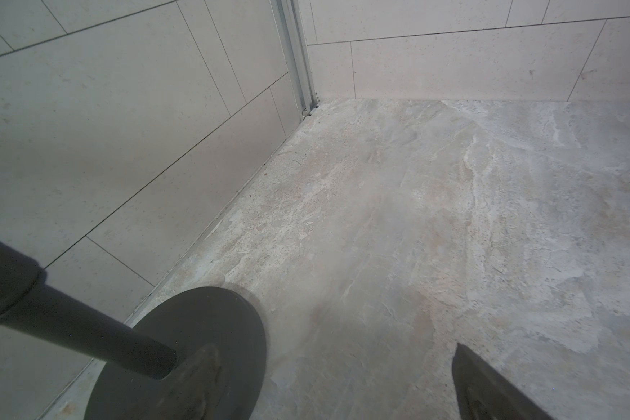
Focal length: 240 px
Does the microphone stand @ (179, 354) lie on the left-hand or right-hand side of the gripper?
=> Left
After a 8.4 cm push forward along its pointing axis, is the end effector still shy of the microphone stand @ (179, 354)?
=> No
